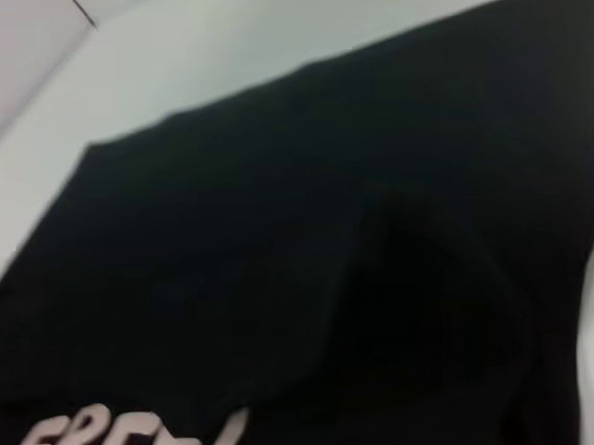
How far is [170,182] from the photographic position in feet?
1.842

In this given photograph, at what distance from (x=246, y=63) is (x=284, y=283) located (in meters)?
0.365

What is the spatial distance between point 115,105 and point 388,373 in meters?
0.620

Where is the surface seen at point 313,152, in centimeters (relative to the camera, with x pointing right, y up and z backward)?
(1.2, 5.2, -47.1)

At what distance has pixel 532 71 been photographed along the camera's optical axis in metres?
0.404

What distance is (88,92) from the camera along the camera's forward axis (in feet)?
2.988

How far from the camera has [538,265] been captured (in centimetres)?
30.1

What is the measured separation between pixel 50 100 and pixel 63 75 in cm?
8.3

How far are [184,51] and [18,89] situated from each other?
0.348 metres

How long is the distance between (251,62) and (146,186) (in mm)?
186

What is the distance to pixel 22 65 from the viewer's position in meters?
1.011

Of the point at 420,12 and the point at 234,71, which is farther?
the point at 234,71

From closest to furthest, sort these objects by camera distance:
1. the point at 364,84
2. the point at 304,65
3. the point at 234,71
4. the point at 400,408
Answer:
1. the point at 400,408
2. the point at 364,84
3. the point at 304,65
4. the point at 234,71

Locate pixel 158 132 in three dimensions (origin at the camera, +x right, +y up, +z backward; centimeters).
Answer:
(-14.3, 9.3, -66.0)

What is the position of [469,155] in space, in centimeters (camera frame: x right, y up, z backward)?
(10.1, 3.9, -37.7)

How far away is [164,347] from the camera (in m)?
0.398

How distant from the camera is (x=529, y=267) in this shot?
30.3 cm

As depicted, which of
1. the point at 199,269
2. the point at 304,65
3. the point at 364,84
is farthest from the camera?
the point at 304,65

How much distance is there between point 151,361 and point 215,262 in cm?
7.9

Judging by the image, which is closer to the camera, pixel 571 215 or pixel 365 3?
pixel 571 215

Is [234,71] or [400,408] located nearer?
[400,408]

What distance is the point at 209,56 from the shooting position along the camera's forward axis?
75.1cm

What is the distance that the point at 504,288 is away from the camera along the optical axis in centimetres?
29.5
